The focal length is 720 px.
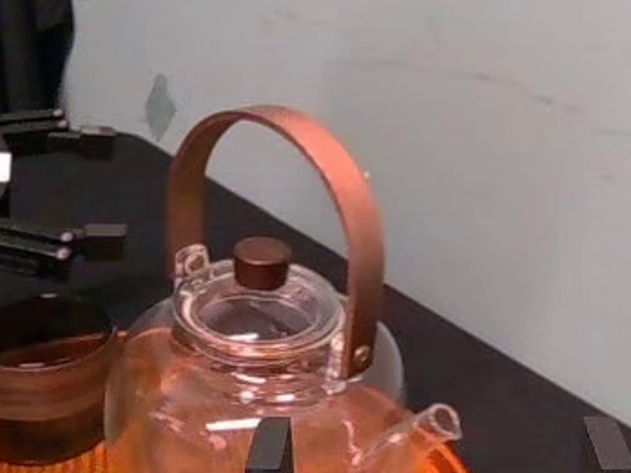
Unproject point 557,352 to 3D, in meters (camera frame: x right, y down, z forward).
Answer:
(0.162, 0.078, 0.465)

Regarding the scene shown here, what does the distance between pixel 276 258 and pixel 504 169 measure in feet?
0.699

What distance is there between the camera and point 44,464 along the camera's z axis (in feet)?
1.207

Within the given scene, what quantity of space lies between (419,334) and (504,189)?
0.397ft

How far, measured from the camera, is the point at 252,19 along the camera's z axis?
0.666m

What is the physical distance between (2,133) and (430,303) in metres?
0.316

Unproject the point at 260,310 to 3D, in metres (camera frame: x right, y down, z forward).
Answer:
(-0.024, 0.034, 0.330)

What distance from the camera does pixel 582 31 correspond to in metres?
0.405

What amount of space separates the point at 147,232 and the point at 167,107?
24.3 centimetres

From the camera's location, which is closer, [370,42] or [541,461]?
[541,461]

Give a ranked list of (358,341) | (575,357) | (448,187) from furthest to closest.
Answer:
(448,187), (575,357), (358,341)

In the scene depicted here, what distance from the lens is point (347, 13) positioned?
0.563 m

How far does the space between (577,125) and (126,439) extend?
30.3cm

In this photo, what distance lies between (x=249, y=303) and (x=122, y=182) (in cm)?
44.8

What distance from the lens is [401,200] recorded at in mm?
556

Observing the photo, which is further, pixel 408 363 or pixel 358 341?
pixel 408 363

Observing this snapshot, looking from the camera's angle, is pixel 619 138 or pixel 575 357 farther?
pixel 575 357

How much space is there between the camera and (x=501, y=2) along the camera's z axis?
1.463 feet

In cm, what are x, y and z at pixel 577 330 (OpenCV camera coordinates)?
(17.0, 6.2, 44.8)

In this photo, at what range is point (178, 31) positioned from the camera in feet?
2.543

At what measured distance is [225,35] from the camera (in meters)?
0.707

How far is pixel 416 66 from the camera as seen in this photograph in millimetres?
517

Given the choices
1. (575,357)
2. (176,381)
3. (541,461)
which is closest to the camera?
(176,381)
